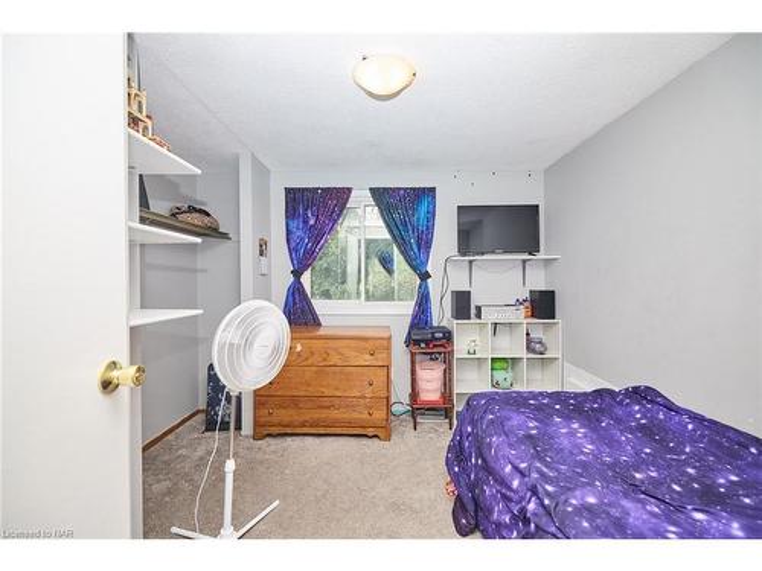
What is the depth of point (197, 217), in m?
2.42
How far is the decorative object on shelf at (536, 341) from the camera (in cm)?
288.5
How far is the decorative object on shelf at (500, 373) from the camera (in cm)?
284.6
